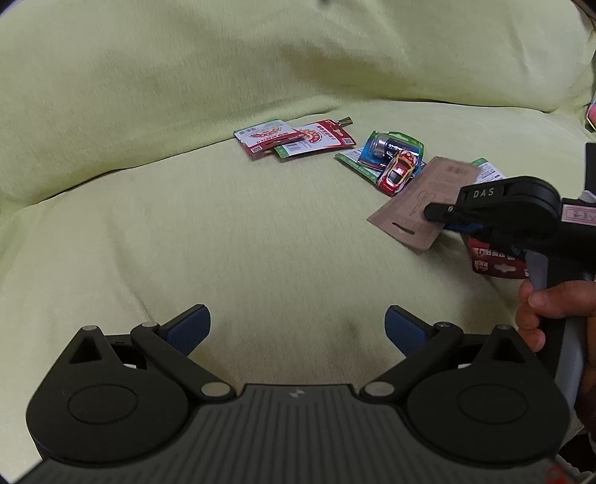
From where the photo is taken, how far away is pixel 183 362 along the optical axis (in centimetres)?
7.1

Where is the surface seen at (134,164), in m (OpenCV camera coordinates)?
(-0.280, -0.128, 0.383)

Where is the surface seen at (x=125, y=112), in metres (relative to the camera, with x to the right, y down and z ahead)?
(-0.271, -0.195, 0.323)

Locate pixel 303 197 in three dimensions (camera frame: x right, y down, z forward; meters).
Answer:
(-0.001, -0.049, 0.303)

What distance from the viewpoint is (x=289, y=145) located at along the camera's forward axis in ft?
1.159

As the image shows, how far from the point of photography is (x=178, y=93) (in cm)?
33.7

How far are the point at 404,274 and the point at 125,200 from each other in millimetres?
367

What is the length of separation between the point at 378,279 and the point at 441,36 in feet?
1.503

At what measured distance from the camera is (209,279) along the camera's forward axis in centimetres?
24.2

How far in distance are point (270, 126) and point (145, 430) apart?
0.418 meters

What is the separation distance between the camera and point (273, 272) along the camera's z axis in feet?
0.800

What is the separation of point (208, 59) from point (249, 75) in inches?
2.67

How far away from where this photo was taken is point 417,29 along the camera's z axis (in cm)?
34.5

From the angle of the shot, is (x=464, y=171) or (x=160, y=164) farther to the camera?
(x=160, y=164)

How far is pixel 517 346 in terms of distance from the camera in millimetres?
67

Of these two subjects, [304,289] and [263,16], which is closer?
[304,289]

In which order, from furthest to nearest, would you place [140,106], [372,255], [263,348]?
[140,106] → [372,255] → [263,348]

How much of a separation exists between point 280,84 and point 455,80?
0.344 metres

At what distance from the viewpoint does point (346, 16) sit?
32.2cm

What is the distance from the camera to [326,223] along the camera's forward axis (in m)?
0.276

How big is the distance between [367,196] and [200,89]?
28.5 cm

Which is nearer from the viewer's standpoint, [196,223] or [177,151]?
[196,223]

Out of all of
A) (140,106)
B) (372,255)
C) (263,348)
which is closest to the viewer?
(263,348)
